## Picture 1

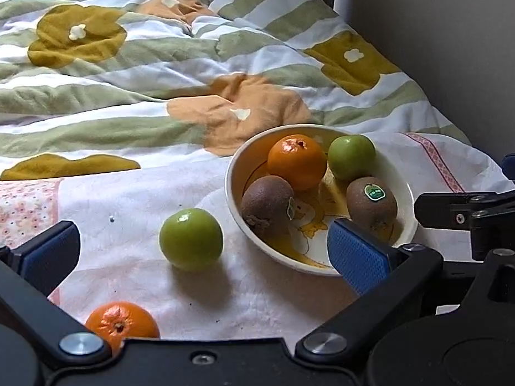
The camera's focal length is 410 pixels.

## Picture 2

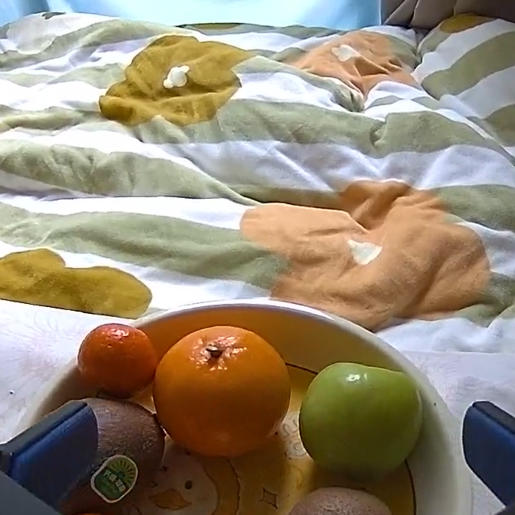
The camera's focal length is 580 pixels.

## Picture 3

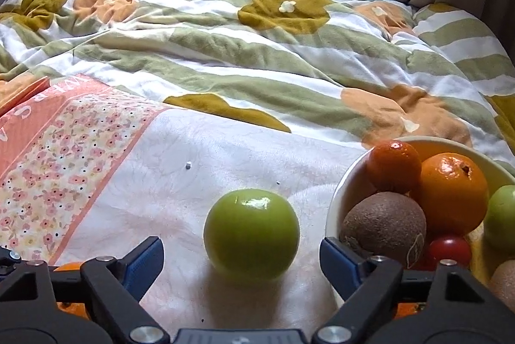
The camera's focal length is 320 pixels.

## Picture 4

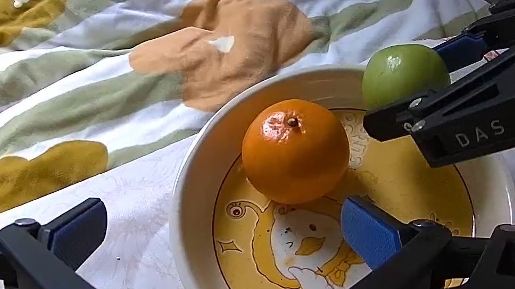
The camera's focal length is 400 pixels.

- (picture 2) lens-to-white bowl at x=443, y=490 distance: 223 mm
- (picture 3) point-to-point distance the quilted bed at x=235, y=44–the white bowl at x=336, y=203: 609 mm
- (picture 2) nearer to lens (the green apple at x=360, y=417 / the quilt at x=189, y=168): The green apple
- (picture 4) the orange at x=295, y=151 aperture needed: 63 mm
